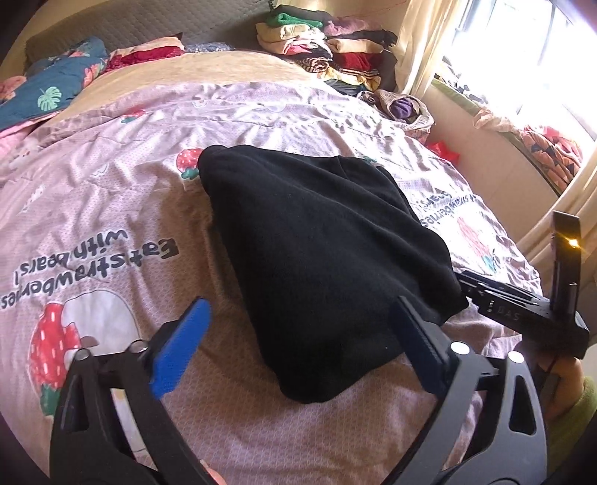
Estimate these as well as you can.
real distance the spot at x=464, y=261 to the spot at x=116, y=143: 22 inches
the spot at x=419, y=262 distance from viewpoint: 7 inches
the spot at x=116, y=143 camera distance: 11 inches
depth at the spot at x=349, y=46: 45 inches
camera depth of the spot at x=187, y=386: 5 inches
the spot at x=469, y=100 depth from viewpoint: 42 inches
